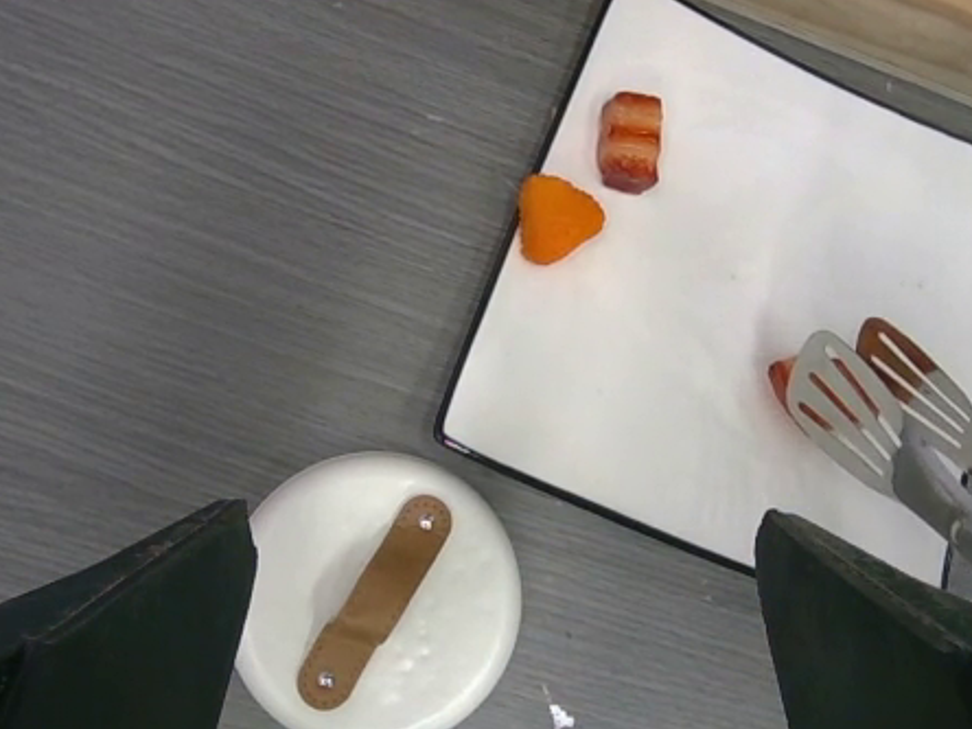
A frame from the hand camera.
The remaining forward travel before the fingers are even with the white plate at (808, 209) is 22 cm.
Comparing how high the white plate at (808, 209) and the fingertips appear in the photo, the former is higher.
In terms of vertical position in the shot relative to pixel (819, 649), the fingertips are further up.
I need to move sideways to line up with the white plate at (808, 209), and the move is 13 cm to the right.
